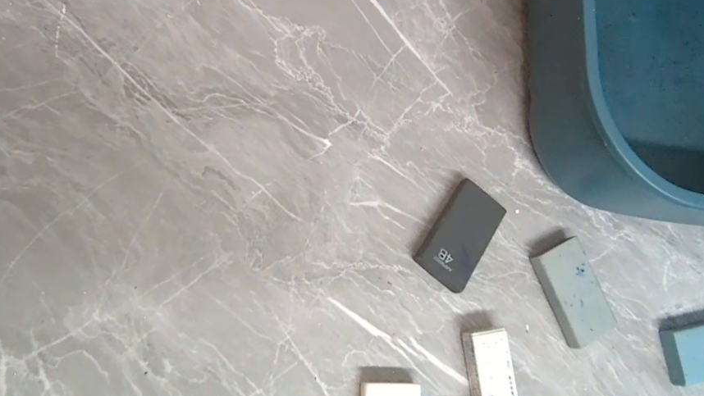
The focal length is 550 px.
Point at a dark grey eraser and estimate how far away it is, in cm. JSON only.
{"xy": [464, 229], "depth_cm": 25.3}
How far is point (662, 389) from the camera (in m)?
0.273
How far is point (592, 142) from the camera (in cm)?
22.7
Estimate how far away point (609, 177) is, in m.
0.234
